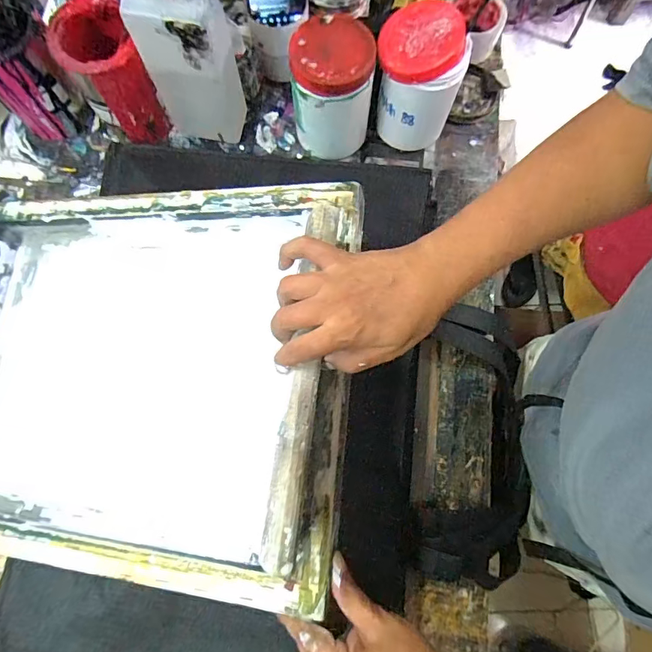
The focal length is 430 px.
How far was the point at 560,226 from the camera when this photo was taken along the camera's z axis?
0.328m

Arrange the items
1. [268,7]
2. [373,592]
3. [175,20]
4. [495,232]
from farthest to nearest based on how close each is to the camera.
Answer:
[268,7], [373,592], [175,20], [495,232]

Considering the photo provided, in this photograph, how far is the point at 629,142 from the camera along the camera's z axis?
30.9cm

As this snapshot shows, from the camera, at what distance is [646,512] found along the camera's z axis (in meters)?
0.283

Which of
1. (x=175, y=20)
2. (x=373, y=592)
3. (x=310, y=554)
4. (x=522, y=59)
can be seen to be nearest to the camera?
(x=310, y=554)

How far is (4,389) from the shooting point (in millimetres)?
553

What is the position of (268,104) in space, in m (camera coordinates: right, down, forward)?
(-0.087, -0.333, 0.641)

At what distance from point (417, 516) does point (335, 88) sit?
1.698ft

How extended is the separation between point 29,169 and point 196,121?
0.269 m

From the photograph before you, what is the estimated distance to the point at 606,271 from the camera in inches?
30.48

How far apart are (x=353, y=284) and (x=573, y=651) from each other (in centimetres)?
140.1

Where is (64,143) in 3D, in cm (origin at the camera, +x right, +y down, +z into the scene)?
(-40.3, -28.0, 65.0)

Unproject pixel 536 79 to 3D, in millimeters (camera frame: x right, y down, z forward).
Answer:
(853, -1003, 1744)

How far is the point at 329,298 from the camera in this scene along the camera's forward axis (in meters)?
0.333

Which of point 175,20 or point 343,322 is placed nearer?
point 343,322

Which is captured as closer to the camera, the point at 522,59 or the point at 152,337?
the point at 152,337

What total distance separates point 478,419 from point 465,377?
2.18 inches

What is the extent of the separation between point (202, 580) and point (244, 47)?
24.89 inches

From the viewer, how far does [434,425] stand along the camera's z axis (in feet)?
1.823

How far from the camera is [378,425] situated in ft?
1.830

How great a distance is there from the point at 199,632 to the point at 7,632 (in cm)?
20.5

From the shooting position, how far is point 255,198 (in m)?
0.467
